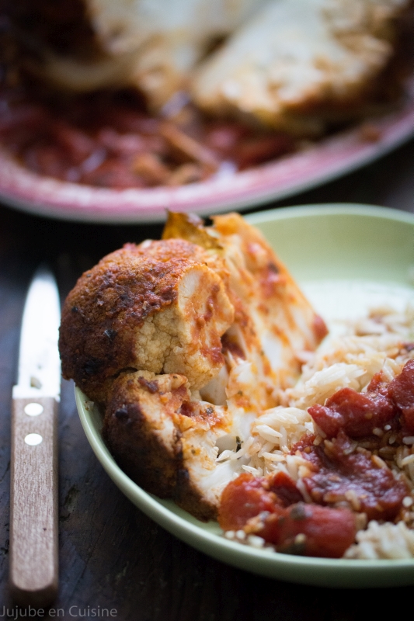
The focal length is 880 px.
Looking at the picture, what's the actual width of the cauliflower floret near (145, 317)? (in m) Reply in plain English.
About 0.06 meters, judging by the image.

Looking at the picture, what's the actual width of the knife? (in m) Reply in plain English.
About 0.02 meters, judging by the image.

